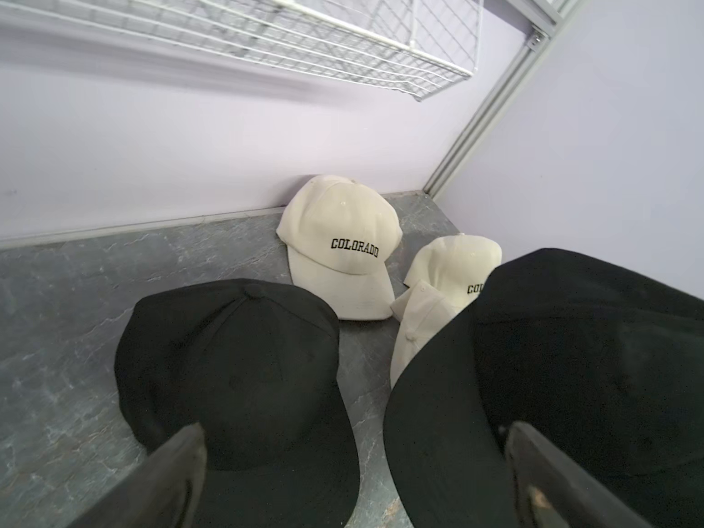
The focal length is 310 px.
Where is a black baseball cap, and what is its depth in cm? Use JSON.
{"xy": [228, 351], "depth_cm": 23.6}
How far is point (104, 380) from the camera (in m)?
0.28
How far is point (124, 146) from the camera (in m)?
0.34
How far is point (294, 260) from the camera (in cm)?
45.7
